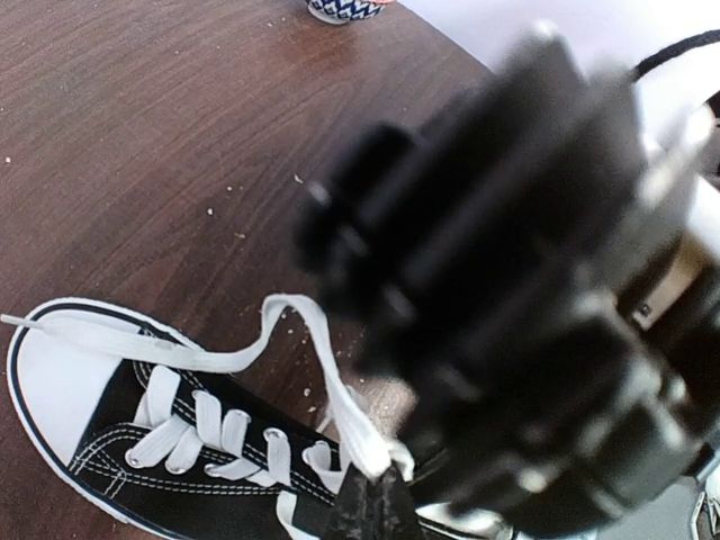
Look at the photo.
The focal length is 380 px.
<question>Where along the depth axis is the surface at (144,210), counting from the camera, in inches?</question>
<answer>The surface at (144,210) sits about 7.7 in away.</answer>
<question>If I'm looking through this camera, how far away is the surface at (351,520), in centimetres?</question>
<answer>Depth: 6.6 cm.</answer>
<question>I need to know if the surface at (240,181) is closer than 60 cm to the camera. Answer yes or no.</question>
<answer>Yes.</answer>
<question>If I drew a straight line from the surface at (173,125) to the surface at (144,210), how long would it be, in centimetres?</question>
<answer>Somewhere around 7.2 cm.</answer>
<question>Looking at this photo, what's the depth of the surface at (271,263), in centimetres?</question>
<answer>I'd say 22.1 cm.</answer>
